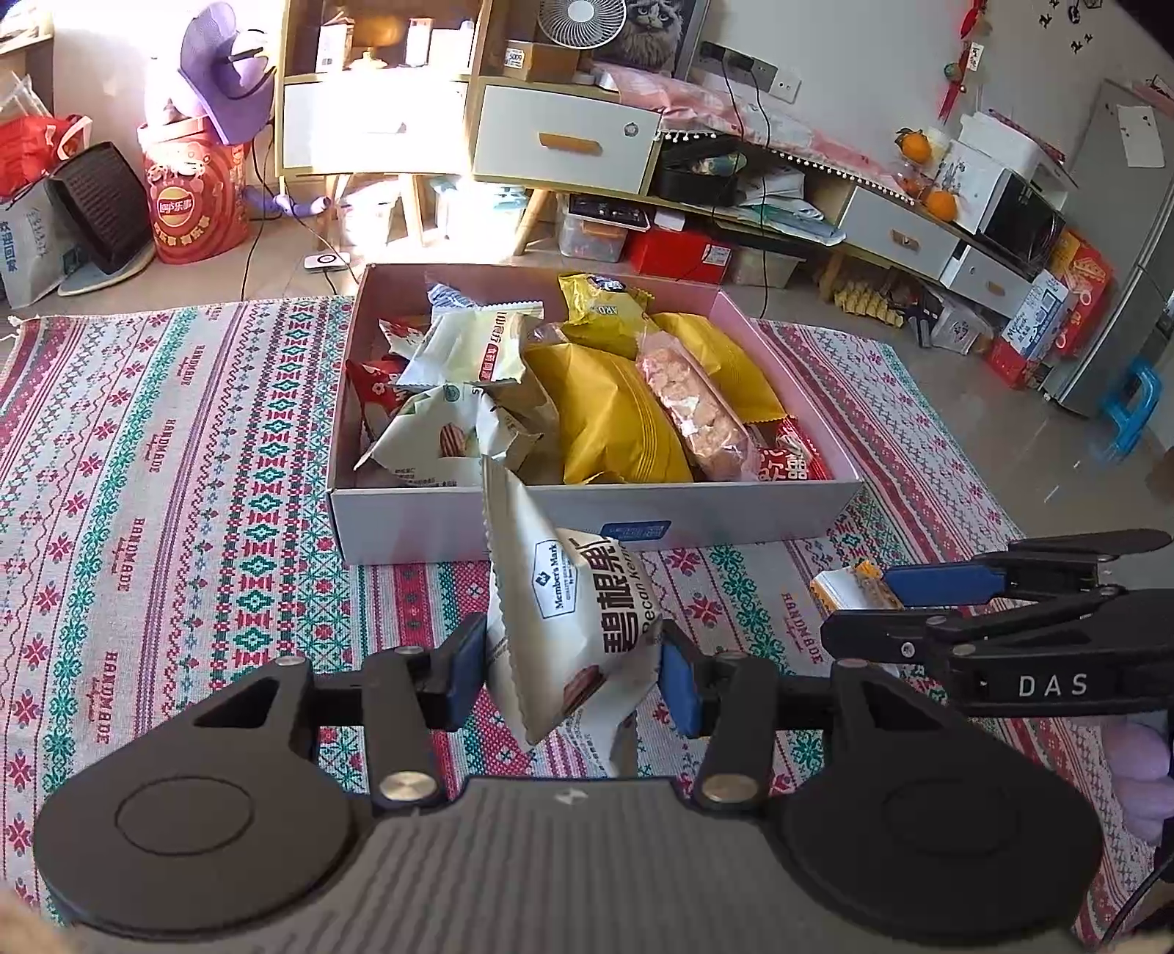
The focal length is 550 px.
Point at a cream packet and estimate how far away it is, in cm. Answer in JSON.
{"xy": [572, 604], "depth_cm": 12.5}
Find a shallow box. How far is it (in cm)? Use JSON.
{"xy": [405, 525], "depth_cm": 20.3}
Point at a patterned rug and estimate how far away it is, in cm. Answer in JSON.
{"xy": [169, 555], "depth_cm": 19.6}
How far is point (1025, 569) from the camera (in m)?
0.168
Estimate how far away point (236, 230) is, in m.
0.957
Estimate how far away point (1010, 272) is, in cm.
124.3
